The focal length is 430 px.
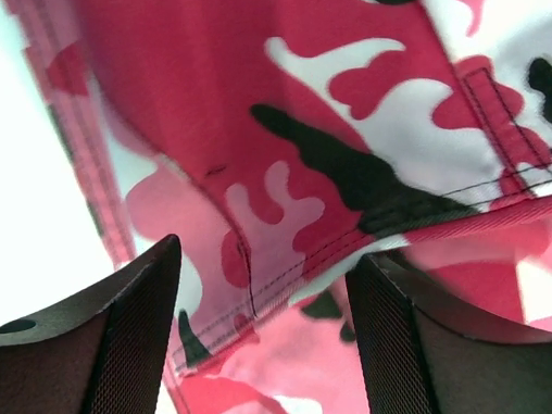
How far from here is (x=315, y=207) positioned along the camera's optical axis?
0.162 m

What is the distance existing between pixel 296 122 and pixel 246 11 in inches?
1.60

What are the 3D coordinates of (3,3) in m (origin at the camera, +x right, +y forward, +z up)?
(-0.099, 0.149, 0.074)

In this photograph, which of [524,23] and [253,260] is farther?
[253,260]

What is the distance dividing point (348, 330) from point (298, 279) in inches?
1.28

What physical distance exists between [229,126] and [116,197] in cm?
6.0

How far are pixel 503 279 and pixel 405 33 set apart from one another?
0.341 feet

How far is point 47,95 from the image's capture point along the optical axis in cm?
16.5

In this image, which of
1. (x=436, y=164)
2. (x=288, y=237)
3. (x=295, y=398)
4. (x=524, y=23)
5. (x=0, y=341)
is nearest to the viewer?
(x=0, y=341)

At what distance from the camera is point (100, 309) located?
0.273 ft

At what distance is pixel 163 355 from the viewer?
0.125 m

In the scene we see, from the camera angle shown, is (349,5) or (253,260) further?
(253,260)

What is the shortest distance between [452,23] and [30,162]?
17.1 centimetres

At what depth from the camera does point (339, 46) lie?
135 mm

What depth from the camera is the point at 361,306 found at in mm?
126

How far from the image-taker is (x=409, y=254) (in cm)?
15.7

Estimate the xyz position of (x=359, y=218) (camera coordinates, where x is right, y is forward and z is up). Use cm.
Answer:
(3.0, 15.6, -0.4)

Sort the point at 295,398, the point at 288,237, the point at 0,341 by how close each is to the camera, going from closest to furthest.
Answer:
the point at 0,341 → the point at 288,237 → the point at 295,398

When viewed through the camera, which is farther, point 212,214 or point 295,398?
point 295,398

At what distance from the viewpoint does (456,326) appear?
0.072 m

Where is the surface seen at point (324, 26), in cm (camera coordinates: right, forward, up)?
(1.5, 13.2, 5.7)

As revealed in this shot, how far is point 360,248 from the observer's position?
0.441 ft
